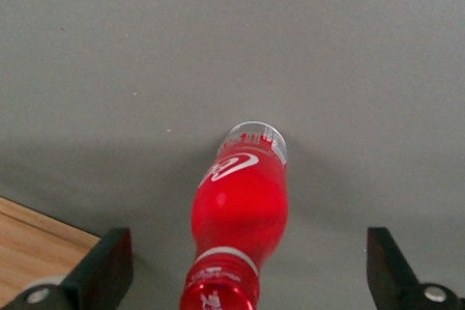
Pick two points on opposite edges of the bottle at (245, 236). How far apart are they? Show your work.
Physical size: about 4.4 cm
Edges: (192, 218), (276, 247)
Size in the image = sqrt((276 - 192)^2 + (247 - 218)^2) = 89 px
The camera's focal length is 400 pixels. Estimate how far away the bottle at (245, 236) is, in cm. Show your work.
Depth = focal length * physical size / size in the image = 400 * 4.4 / 89 = 19.8 cm
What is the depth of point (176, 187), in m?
0.33
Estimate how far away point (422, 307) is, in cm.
9.0
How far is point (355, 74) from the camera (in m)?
0.32
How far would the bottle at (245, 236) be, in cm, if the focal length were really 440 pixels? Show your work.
Depth = focal length * physical size / size in the image = 440 * 4.4 / 89 = 21.8 cm
